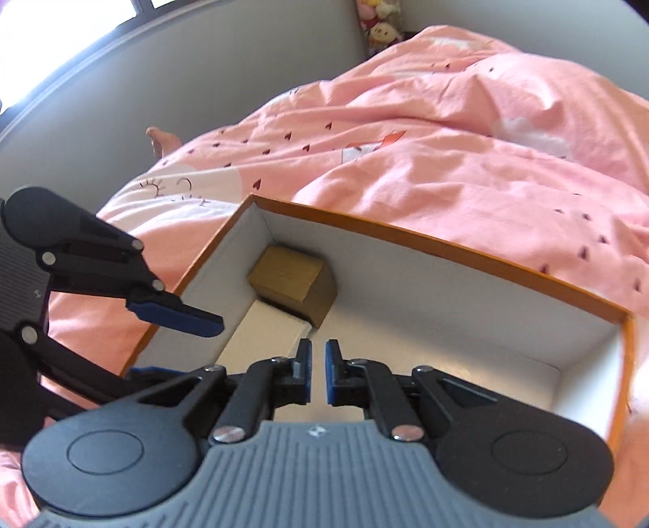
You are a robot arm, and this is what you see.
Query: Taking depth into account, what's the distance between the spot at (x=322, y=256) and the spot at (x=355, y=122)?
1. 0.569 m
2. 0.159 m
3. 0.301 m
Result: 3. 0.301 m
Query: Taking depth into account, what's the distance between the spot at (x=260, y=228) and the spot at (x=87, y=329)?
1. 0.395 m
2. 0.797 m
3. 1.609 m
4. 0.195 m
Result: 4. 0.195 m
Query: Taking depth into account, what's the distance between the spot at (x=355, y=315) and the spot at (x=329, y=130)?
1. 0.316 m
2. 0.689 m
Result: 1. 0.316 m
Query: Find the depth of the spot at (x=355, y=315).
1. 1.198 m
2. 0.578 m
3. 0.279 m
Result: 3. 0.279 m
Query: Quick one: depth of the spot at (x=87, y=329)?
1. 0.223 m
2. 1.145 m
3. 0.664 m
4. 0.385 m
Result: 1. 0.223 m
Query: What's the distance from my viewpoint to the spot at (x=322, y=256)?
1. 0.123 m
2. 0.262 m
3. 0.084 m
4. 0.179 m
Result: 2. 0.262 m
